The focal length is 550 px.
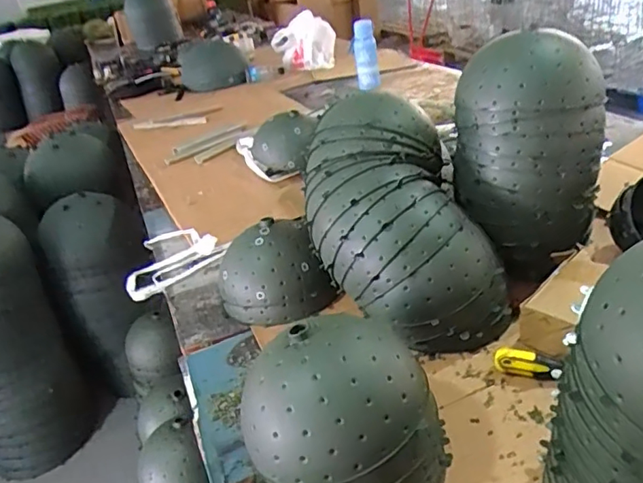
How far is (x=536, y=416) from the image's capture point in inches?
25.95

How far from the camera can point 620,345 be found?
0.39m

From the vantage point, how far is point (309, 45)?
2.37 m

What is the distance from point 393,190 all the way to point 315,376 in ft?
1.04

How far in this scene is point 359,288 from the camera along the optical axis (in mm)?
772

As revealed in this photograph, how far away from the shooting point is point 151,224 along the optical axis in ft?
4.64

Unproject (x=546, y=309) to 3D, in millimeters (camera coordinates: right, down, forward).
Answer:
(302, 92, 737)

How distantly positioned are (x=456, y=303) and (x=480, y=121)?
260 millimetres

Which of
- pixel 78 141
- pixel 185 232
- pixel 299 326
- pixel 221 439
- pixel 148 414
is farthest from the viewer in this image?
pixel 78 141

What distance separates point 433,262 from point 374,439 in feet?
0.91

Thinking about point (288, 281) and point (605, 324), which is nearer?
point (605, 324)

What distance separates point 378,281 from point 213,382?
0.943 ft

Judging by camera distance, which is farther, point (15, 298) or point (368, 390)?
point (15, 298)

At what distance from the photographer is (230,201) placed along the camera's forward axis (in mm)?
1405

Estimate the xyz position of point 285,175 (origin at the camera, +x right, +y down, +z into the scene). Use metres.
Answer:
(-0.091, -0.167, 1.395)

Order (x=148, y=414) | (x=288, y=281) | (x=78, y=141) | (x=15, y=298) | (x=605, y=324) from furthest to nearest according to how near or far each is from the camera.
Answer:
(x=78, y=141) > (x=15, y=298) > (x=148, y=414) > (x=288, y=281) > (x=605, y=324)

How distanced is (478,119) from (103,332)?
1.52 meters

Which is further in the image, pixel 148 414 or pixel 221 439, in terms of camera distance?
pixel 148 414

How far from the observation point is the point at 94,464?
1761 millimetres

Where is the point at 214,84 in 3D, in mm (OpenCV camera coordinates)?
(-523, -765, 2680)

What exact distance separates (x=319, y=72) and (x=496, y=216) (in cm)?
177.0

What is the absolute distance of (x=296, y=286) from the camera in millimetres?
878

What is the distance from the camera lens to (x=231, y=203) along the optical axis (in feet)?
4.56
